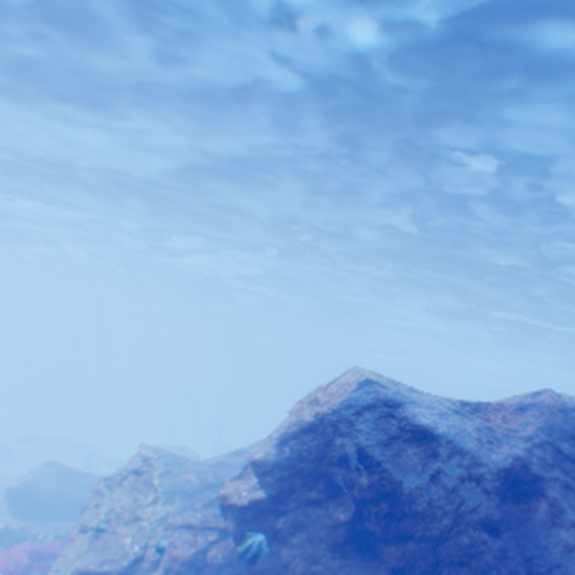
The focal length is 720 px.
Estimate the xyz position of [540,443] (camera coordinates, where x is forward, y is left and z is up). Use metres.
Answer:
(8.28, -3.11, -1.91)

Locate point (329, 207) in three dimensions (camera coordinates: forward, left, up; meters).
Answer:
(28.20, -1.80, 2.88)

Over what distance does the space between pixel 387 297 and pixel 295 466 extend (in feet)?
110

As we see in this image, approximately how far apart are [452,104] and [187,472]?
1057cm

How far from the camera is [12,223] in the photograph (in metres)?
47.5

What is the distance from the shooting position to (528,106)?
1664cm

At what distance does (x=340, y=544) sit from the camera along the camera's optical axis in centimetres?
867

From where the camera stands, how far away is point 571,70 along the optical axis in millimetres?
14767

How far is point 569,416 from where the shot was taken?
8737 mm

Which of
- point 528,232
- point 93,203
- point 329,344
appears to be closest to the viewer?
point 528,232

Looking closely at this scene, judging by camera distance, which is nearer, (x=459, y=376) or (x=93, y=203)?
(x=93, y=203)

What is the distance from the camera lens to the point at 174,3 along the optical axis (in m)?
17.1

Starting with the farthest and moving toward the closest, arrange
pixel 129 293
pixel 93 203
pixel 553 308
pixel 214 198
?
pixel 129 293 → pixel 93 203 → pixel 553 308 → pixel 214 198

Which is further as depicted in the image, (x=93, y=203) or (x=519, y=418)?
(x=93, y=203)

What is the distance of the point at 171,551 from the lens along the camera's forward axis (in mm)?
11271

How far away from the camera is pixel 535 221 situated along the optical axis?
23629 mm

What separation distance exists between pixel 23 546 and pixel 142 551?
518cm

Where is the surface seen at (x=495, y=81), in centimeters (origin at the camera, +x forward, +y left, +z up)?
(1608, -468, 447)

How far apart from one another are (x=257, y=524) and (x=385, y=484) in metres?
2.50

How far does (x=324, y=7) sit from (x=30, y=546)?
13.0 m

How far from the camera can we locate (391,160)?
72.3ft

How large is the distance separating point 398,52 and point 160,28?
565 centimetres
